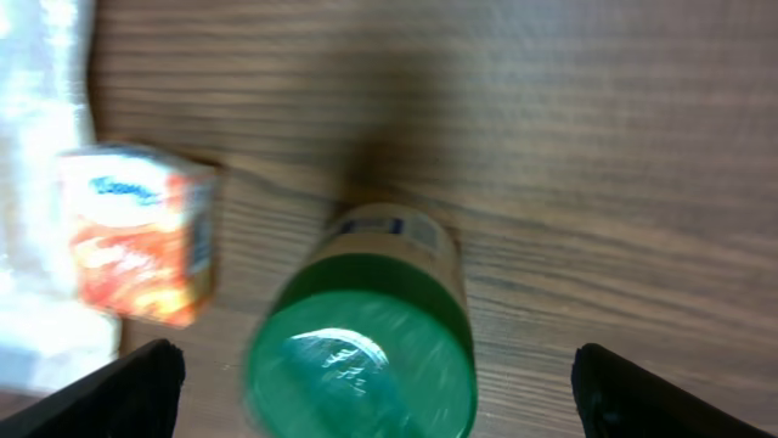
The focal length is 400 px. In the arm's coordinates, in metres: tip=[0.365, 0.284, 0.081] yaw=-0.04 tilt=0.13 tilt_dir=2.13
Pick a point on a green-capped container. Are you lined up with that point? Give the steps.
Green-capped container: pixel (360, 369)
Where the gripper would land: (385, 354)
Error right in the picture ~ -0.006 m
Error up in the picture ~ -0.005 m
Picture right, in the arm's axes = (cos(yaw), sin(yaw)) = (cos(-0.04), sin(-0.04)) = (0.999, -0.040)
Picture up, in the arm's axes = (-sin(yaw), cos(yaw)) = (0.040, 0.999)
Move = error right * picture right + error up * picture up = -0.006 * (0.999, -0.040) + (-0.005) * (0.040, 0.999) = (-0.006, -0.005) m
Goal = tip + move = (0.365, 0.284) + (-0.006, -0.005) = (0.359, 0.279) m
Length of the move = sqrt((-0.006)**2 + (-0.005)**2) = 0.008 m
Lined up (within 0.02 m)? 0.008 < 0.02, so yes
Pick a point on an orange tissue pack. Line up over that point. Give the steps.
Orange tissue pack: pixel (136, 190)
Where the gripper would land: (385, 354)
Error right in the picture ~ -0.103 m
Error up in the picture ~ 0.024 m
Picture right, in the arm's axes = (cos(yaw), sin(yaw)) = (cos(-0.04), sin(-0.04)) = (0.999, -0.040)
Picture up, in the arm's axes = (-sin(yaw), cos(yaw)) = (0.040, 0.999)
Move = error right * picture right + error up * picture up = -0.103 * (0.999, -0.040) + 0.024 * (0.040, 0.999) = (-0.102, 0.028) m
Goal = tip + move = (0.365, 0.284) + (-0.102, 0.028) = (0.263, 0.312) m
Length of the move = sqrt((-0.102)**2 + 0.028**2) = 0.106 m
Lined up to begin with (within 0.02 m)? 0.106 >= 0.02, so no
